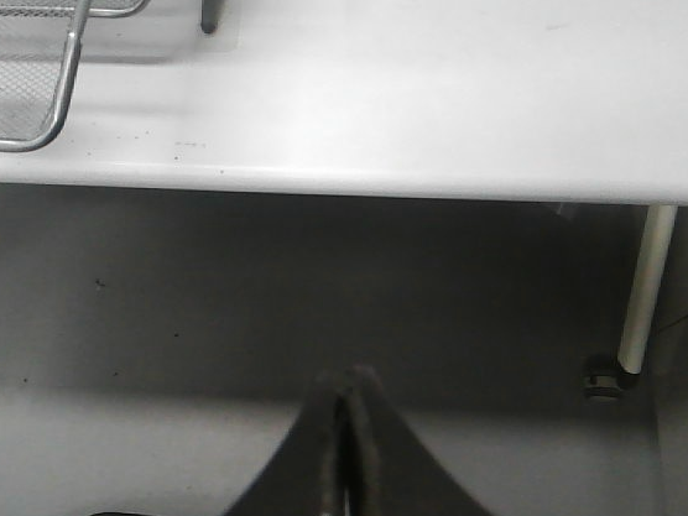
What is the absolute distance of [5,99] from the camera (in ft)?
1.386

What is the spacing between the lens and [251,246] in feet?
3.947

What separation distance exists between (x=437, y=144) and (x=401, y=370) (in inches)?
30.01

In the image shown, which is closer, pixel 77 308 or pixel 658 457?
pixel 658 457

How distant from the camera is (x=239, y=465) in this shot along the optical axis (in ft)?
3.514

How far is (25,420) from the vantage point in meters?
1.113

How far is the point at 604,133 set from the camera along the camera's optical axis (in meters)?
0.399

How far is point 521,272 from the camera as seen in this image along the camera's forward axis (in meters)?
1.157

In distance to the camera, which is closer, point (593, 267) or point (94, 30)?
point (94, 30)

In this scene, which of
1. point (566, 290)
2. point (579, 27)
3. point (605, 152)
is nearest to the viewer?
point (605, 152)

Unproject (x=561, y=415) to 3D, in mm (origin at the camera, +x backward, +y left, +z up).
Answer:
(-1065, -375, -271)

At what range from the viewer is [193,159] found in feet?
1.319

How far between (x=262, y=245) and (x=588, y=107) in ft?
2.831

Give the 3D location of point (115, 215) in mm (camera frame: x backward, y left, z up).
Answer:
(-1242, 465, 86)

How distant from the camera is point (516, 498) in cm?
102.2

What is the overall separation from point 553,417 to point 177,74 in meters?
0.894

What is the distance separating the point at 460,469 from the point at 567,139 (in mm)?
780

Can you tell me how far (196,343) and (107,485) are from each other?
0.282 m

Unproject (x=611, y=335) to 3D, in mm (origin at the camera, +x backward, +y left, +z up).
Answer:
(-1107, -481, -140)

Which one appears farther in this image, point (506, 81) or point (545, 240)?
point (545, 240)

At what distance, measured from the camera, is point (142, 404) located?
1115 mm

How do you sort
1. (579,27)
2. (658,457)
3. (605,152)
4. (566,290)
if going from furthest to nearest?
(566,290) → (658,457) → (579,27) → (605,152)

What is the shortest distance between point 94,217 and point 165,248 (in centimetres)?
16.7
